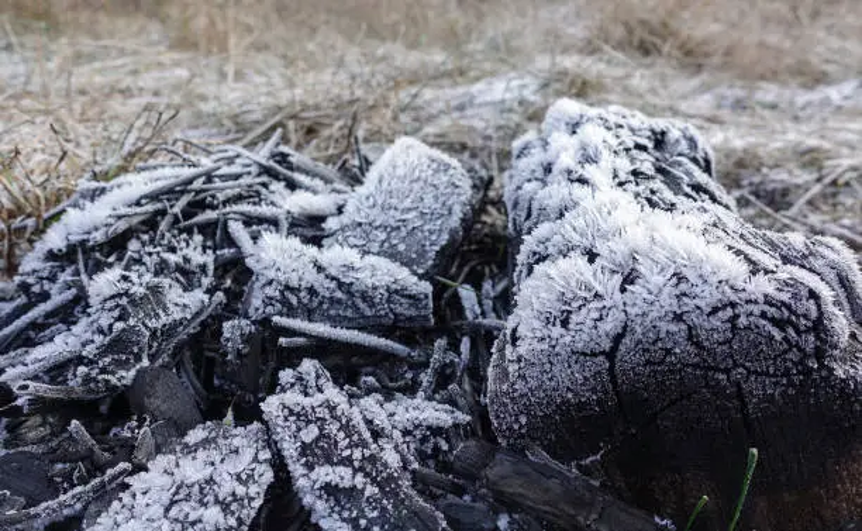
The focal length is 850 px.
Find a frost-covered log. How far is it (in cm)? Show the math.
Pixel: (333, 286)
Opposite edges: (245, 262), (431, 303)
Size in the image = √((431 - 245)² + (303 - 262)²) = 190 px
True size ≈ 9.0 cm
Depth = focal length × true size / size in the image = 850 × 9.0 / 190 = 40.3 cm
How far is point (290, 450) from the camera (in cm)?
33.7
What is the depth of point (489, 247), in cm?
51.3
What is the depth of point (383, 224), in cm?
43.7
